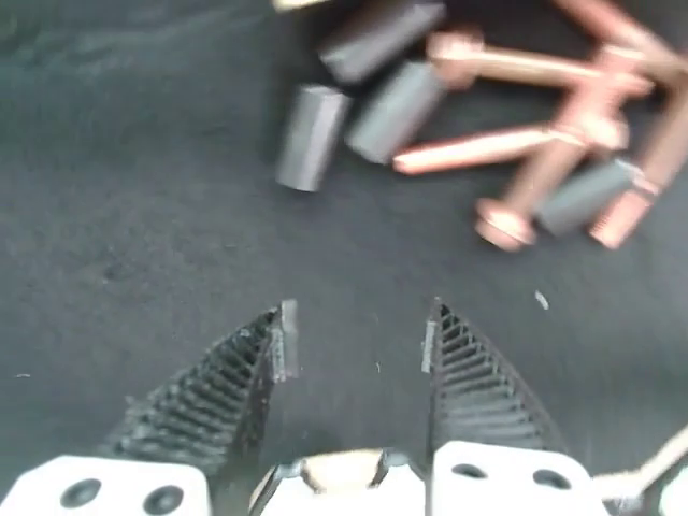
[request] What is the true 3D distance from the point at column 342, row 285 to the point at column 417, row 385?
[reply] 61 millimetres
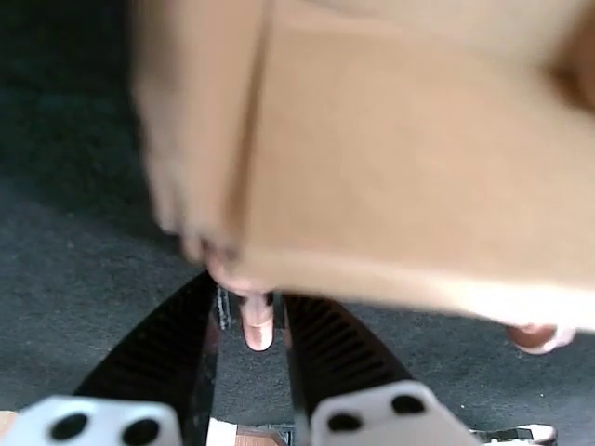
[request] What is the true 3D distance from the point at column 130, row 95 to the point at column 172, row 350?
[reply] 54 millimetres
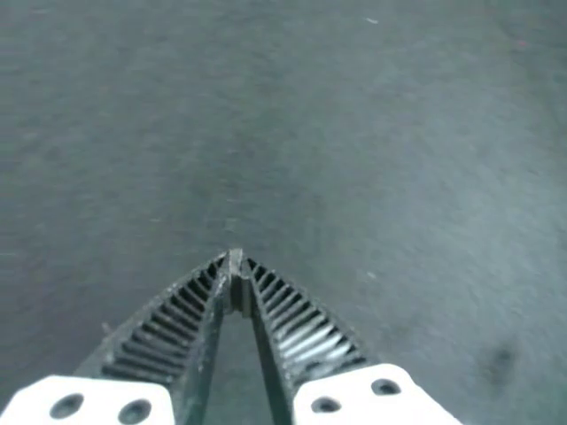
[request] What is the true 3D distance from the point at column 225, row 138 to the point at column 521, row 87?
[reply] 155 millimetres
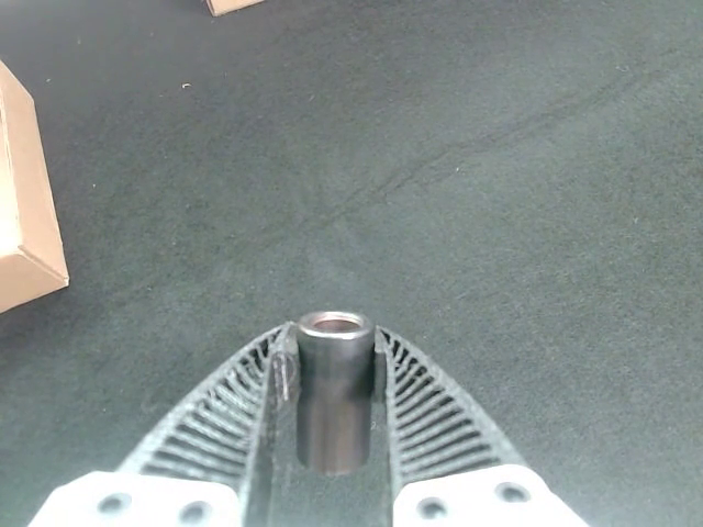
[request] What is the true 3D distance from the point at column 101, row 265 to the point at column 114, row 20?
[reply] 218 millimetres
